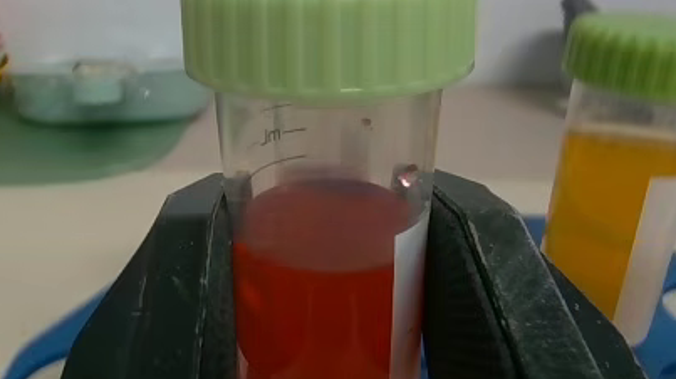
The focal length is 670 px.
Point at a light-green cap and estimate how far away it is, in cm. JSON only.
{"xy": [321, 24], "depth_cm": 6.6}
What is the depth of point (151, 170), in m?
0.376
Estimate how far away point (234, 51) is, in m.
0.071
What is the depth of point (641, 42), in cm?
14.2
